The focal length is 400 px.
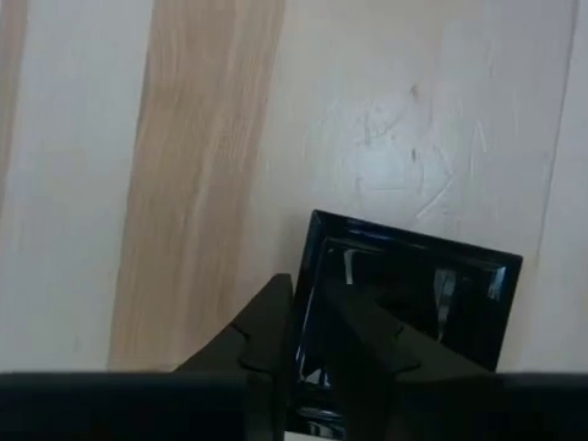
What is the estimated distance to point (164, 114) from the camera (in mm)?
121

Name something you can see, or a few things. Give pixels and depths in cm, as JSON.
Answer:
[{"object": "table", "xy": [59, 184], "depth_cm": 11.8}, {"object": "square plate", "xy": [413, 300], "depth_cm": 10.8}]

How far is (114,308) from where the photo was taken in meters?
0.120

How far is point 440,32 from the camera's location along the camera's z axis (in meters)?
0.130

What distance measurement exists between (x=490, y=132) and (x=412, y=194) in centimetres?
3.3

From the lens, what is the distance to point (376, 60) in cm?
12.8

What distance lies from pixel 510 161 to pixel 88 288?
14.1cm

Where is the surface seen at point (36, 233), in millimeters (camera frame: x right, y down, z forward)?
(-80, 4, 117)

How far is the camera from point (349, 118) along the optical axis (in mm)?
128

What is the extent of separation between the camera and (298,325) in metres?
0.104

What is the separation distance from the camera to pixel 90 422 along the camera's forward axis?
35 mm

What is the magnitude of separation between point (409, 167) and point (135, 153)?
3.41 inches

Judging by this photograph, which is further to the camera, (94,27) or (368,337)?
(94,27)

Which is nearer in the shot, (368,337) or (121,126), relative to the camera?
(368,337)

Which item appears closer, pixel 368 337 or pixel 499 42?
pixel 368 337

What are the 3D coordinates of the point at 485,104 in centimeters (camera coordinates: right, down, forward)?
(6.2, -3.7, 13.2)

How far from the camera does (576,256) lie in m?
0.137
